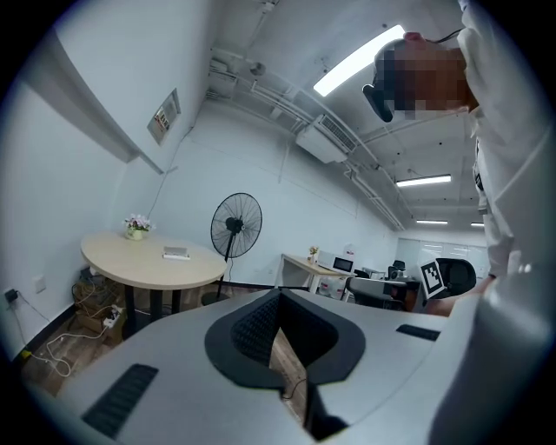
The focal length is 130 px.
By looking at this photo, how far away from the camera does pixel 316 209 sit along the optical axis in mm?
2925

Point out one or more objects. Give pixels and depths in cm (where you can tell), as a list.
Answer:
- round beige table (148, 265)
- standing fan (235, 228): 156.6 cm

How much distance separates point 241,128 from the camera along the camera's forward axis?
2088 millimetres

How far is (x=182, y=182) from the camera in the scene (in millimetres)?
1744

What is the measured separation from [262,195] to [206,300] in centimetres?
186.4

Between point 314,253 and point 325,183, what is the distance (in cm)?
179.9

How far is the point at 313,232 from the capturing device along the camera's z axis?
9.527 ft

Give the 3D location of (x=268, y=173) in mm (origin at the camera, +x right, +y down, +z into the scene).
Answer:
(-164, -937, 2378)

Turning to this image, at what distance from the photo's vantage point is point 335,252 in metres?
3.29

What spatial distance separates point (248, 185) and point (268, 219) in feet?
2.34

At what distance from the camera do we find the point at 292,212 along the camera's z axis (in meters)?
2.64

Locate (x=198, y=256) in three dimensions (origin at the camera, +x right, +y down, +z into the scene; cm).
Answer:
(-61.5, 26.5, 91.2)

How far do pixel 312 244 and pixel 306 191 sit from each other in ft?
3.95

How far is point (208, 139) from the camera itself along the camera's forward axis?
1869 mm

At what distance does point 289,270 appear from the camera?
104.29 inches

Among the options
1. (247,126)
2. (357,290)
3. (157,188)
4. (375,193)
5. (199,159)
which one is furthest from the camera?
(375,193)

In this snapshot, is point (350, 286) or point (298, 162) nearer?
point (350, 286)

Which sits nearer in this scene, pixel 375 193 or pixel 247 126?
pixel 247 126
